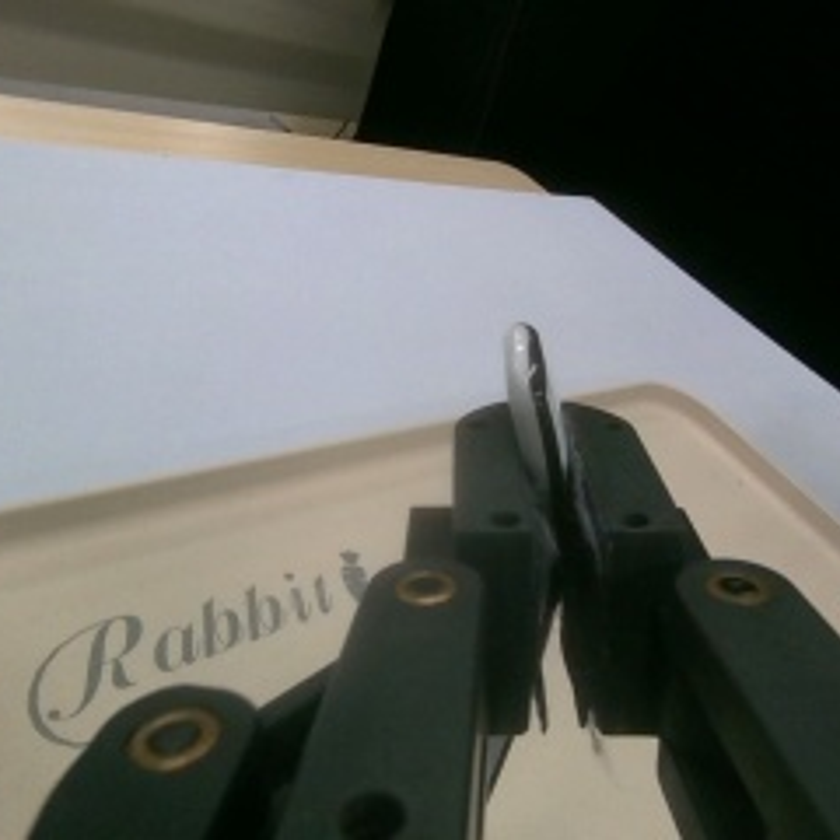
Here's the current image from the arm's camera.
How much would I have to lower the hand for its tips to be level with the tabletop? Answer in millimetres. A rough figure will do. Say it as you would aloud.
one hundred twenty-two millimetres

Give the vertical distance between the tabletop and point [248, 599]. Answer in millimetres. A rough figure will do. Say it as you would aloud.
zero millimetres

